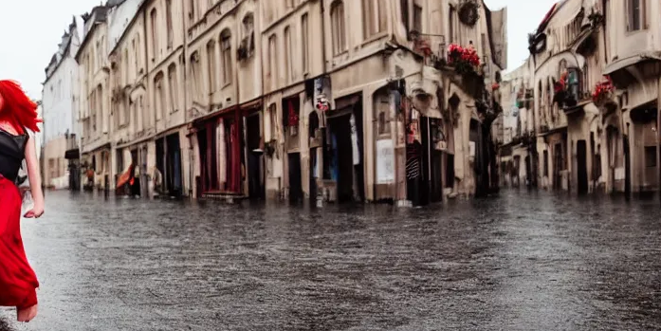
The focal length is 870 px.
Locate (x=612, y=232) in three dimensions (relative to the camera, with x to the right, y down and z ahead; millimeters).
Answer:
(3529, 843, 10942)

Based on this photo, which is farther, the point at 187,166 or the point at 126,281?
the point at 187,166

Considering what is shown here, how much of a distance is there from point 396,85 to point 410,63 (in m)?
0.96

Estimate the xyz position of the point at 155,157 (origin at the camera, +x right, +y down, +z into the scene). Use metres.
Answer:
(-8.80, -0.38, 43.98)

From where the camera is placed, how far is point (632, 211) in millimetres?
17035

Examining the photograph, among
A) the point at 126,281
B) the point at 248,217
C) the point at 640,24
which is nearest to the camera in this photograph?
the point at 126,281

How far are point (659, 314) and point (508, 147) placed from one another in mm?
70276

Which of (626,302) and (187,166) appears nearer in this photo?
(626,302)

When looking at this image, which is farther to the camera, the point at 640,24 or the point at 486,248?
the point at 640,24

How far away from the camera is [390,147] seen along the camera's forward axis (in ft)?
70.3

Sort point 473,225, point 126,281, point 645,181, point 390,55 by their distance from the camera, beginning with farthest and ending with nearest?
point 645,181 > point 390,55 > point 473,225 > point 126,281

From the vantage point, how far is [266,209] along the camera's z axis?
20764 mm

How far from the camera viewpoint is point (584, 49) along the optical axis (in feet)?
120

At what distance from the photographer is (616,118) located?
34.5 metres

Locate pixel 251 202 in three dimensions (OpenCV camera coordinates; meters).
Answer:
(-2.41, 1.13, 26.87)

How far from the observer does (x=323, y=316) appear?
5036 mm

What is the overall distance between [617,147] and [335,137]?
15.7 meters

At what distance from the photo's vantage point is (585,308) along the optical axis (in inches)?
203

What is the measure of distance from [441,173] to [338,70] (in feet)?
13.0

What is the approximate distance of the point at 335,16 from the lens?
24.5m

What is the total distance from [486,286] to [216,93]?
28.9 metres

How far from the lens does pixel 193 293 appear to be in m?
6.03

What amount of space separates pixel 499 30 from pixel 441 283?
97.6 feet
